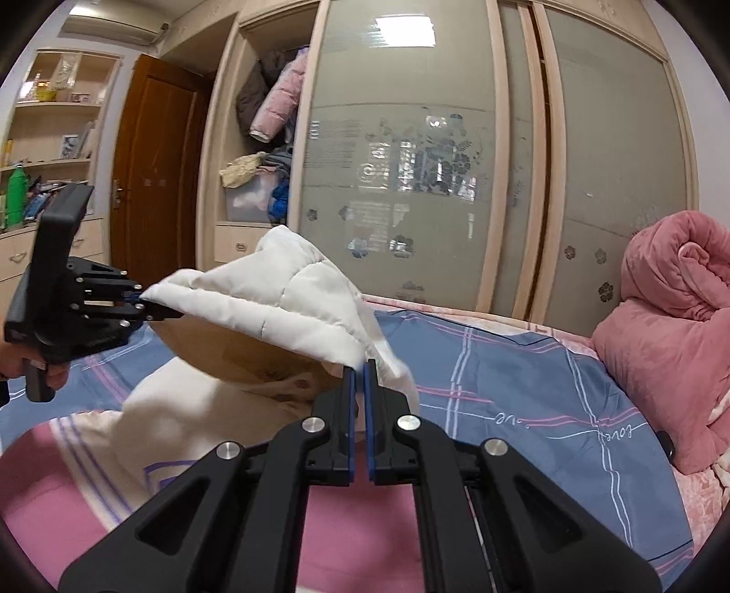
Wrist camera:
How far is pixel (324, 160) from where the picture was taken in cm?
101.6
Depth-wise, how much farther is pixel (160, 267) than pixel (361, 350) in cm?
168.7
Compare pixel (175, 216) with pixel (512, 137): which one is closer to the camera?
pixel (512, 137)
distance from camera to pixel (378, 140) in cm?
93.5
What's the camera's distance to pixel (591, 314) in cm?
82.3
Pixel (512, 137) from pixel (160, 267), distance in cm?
240.7
